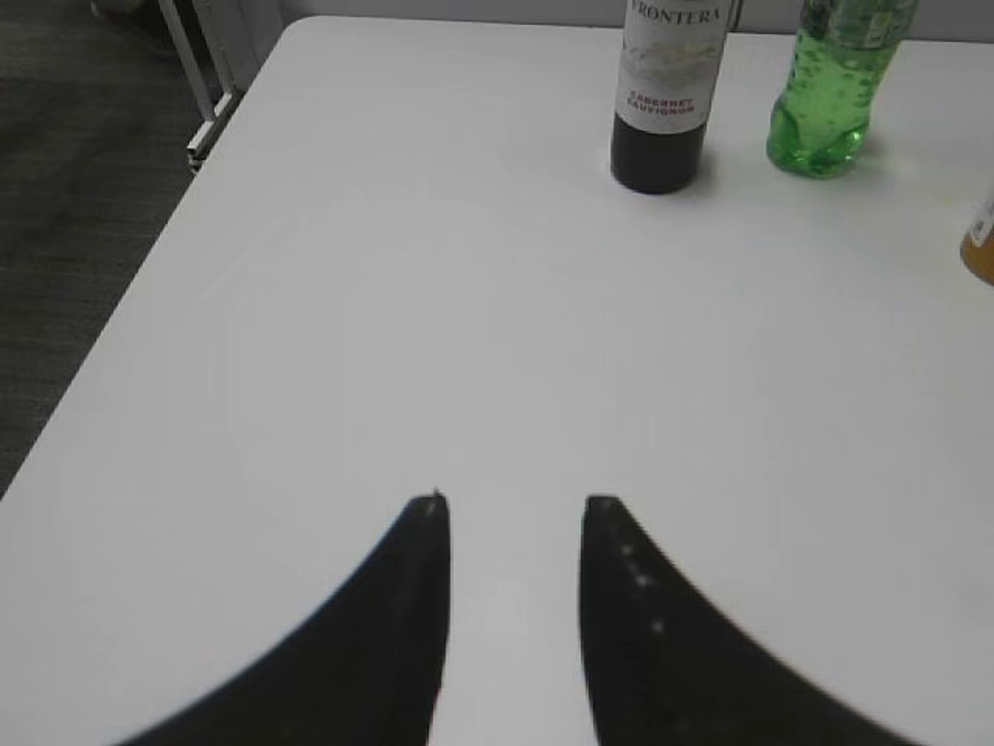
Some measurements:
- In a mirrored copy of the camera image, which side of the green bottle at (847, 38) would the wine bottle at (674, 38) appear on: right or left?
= right
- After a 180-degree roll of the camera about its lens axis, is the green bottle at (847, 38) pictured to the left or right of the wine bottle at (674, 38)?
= left
